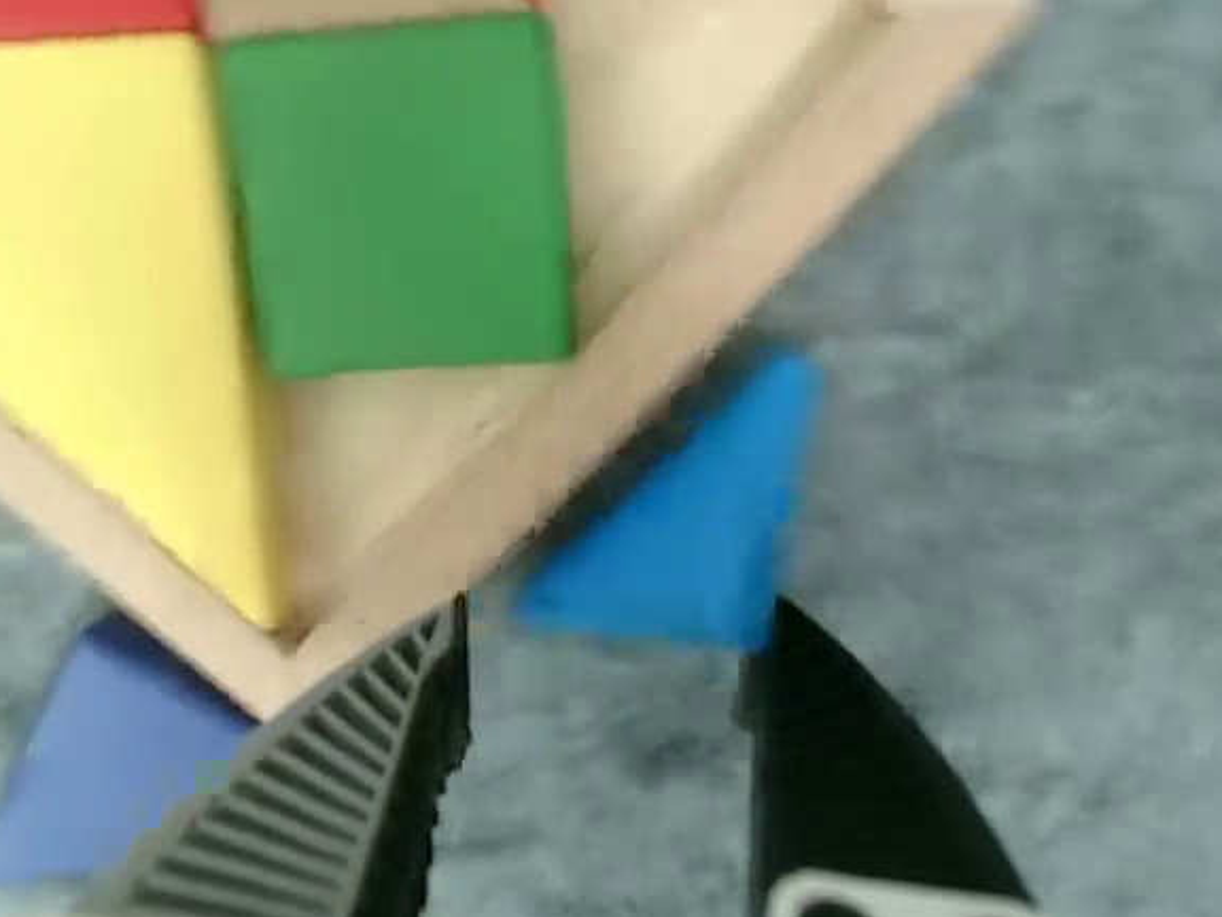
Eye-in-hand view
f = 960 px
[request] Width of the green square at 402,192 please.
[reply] ~3.7 centimetres
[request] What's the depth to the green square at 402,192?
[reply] ~10.5 centimetres
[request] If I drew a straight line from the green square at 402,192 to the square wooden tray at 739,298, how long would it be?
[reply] ~3.9 centimetres
